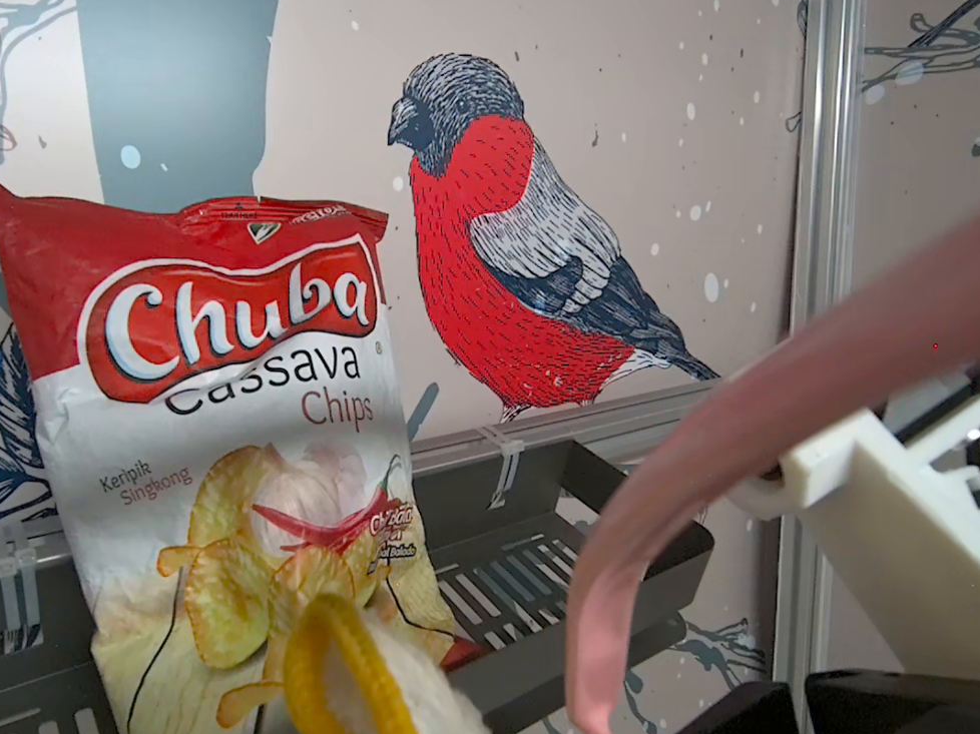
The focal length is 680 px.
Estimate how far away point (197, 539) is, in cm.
26.1
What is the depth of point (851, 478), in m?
0.15
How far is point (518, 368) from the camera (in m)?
0.52
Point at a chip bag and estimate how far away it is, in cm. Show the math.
Location: (204, 321)
Endpoints: (53, 494), (402, 410)
Apparent size = sqrt((402 - 53)^2 + (494 - 410)^2) = 359 px
True size: about 14.8 cm
Distance = focal length * true size / apparent size = 680 * 14.8 / 359 = 28.0 cm
